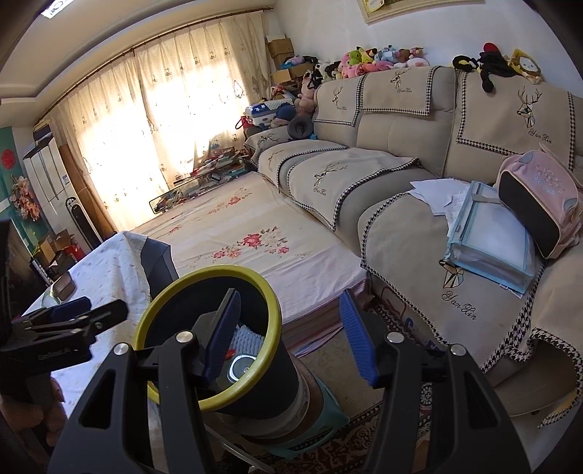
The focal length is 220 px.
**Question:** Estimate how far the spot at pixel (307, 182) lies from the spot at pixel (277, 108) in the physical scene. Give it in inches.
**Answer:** 52.5 inches.

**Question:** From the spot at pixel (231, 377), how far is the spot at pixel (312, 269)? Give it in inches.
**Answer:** 29.0 inches.

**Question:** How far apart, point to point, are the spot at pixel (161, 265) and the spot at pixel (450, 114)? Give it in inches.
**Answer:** 53.0 inches.

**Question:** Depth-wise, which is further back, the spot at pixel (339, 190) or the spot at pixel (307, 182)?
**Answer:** The spot at pixel (307, 182).

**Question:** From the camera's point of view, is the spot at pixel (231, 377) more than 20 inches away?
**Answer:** No.

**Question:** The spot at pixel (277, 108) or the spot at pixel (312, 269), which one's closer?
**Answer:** The spot at pixel (312, 269).

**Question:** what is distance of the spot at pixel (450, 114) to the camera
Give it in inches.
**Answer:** 29.8 inches.

